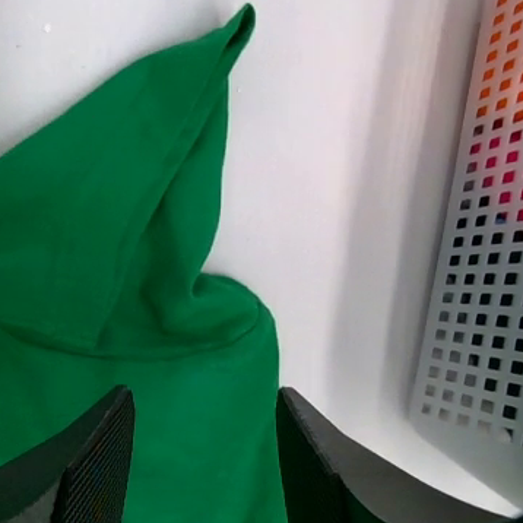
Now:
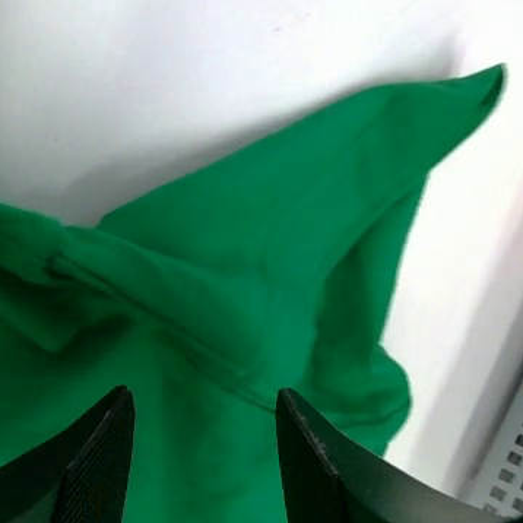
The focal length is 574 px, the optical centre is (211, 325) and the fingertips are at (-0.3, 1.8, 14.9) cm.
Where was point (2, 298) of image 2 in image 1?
out of view
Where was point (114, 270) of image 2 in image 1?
out of view
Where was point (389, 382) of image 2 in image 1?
[236, 308]
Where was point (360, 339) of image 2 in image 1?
[177, 278]
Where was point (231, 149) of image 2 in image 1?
out of view
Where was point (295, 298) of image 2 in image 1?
[107, 260]
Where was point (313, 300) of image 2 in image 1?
[131, 256]
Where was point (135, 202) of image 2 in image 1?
out of view
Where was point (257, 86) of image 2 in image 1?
[14, 94]
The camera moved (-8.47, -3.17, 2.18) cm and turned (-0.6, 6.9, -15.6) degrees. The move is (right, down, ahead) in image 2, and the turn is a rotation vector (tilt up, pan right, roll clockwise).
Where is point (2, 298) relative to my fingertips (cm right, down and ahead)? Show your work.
In image 1: out of view, so can't triangulate
Depth: about 14.0 cm
Right of the camera = (x - centre x) * depth / focal length = (2 - 211) * 14.0 / 574 = -5.1 cm
Down from the camera = (y - centre y) * depth / focal length = (298 - 325) * 14.0 / 574 = -0.7 cm
Offset = (right, down, depth) - fingertips = (-5.1, -0.7, 14.0) - (-0.3, 1.8, 14.9) = (-4.8, -2.5, -0.9) cm
Between the fingers? no
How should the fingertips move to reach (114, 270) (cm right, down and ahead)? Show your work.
In image 1: out of view, so can't triangulate
Depth: about 14.3 cm
Right of the camera = (x - centre x) * depth / focal length = (114 - 211) * 14.3 / 574 = -2.4 cm
Down from the camera = (y - centre y) * depth / focal length = (270 - 325) * 14.3 / 574 = -1.4 cm
Offset = (right, down, depth) - fingertips = (-2.4, -1.4, 14.3) - (-0.3, 1.8, 14.9) = (-2.1, -3.2, -0.6) cm
Between the fingers? no
